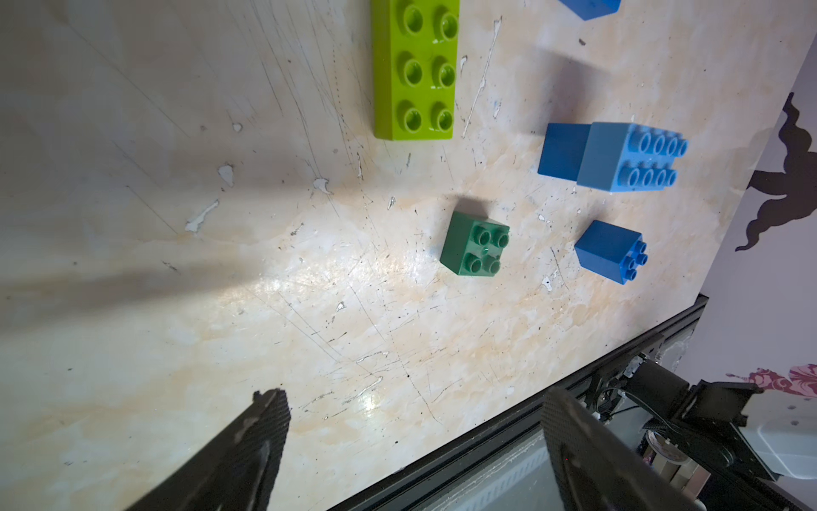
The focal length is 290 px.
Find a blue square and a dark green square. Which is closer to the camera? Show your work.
Blue square: pixel (610, 249), depth ~ 23.8 cm
Dark green square: pixel (475, 242), depth ~ 16.2 cm
Compare the depths: 16.2 < 23.8
Closer to the camera: dark green square
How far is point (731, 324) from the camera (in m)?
0.57
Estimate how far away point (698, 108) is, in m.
0.30
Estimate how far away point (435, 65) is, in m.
0.12
